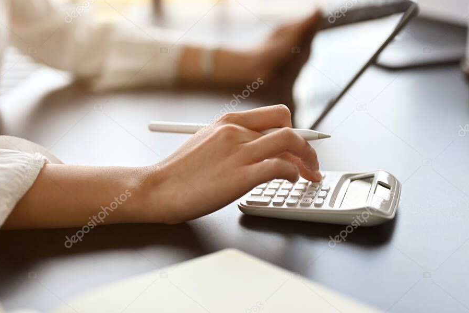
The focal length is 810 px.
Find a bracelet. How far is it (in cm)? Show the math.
Pixel: (207, 63)
Opposite edges: (207, 47), (207, 81)
Size in pixels = 81 - 47 = 34 px
True size ≈ 4.2 cm
Distance from the camera = focal length · true size / size in pixels = 810 · 4.2 / 34 = 100.1 cm
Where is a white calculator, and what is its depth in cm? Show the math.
Pixel: (328, 199)
Opposite edges: (238, 204), (399, 196)
Size in pixels = √((399 - 238)² + (204 - 196)²) = 161 px
True size ≈ 13.2 cm
Distance from the camera = focal length · true size / size in pixels = 810 · 13.2 / 161 = 66.4 cm
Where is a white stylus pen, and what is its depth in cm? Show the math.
Pixel: (199, 126)
Opposite edges: (148, 126), (330, 136)
Size in pixels = √((330 - 148)² + (136 - 126)²) = 182 px
True size ≈ 17.0 cm
Distance from the camera = focal length · true size / size in pixels = 810 · 17.0 / 182 = 75.7 cm
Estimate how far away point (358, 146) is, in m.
0.79
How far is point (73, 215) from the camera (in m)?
0.66
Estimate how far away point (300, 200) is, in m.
0.67
